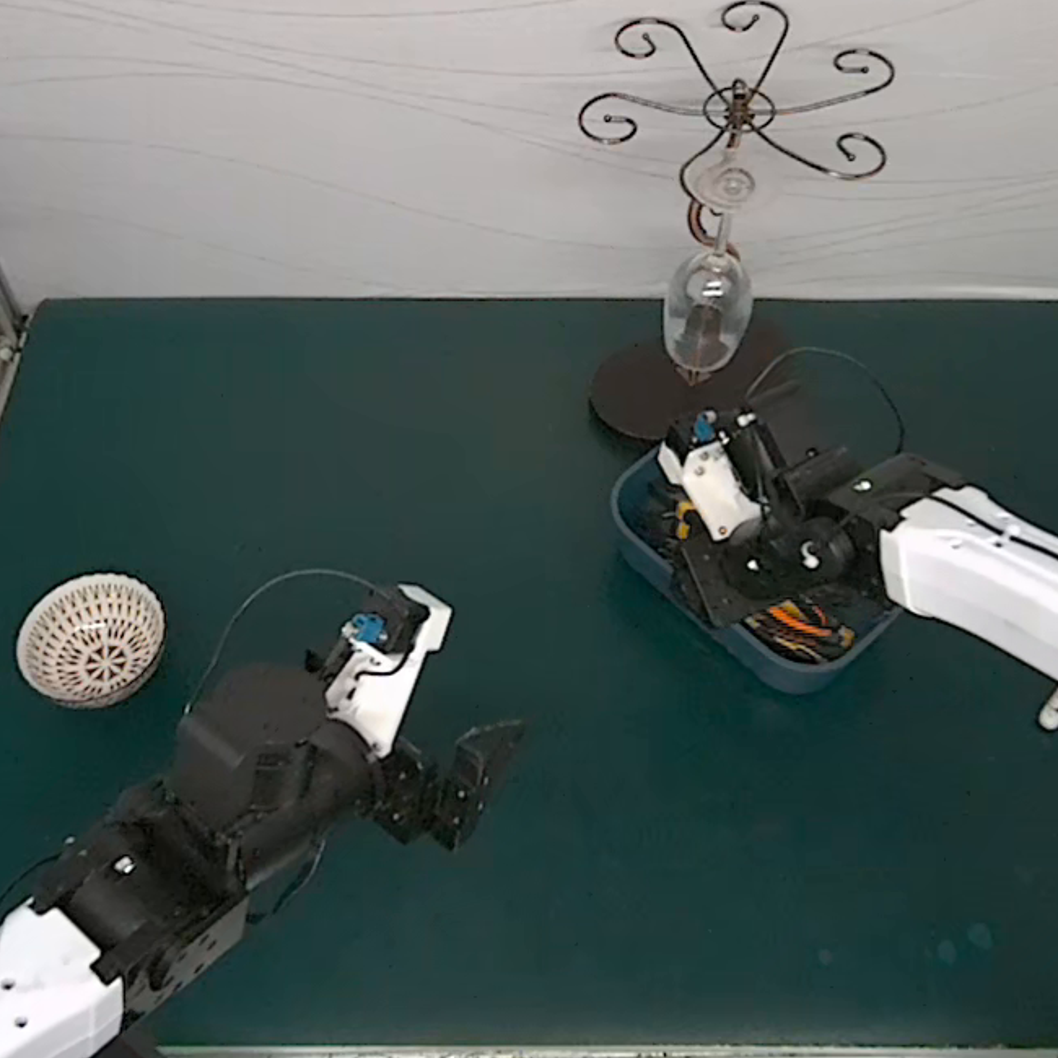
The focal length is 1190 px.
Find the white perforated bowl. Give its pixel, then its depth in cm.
(85, 640), 97.4 cm
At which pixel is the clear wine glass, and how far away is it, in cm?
(708, 303), 96.4 cm
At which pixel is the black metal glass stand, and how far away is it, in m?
(642, 399), 1.152 m
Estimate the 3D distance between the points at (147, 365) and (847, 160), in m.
0.712
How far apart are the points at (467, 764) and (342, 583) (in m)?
0.161
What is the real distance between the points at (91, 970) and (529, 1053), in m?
0.395
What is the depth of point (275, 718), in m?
0.594
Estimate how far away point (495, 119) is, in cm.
112.1
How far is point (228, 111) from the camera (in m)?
1.090
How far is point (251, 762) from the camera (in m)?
0.576
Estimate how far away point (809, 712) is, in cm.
96.8
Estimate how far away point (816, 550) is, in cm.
67.6
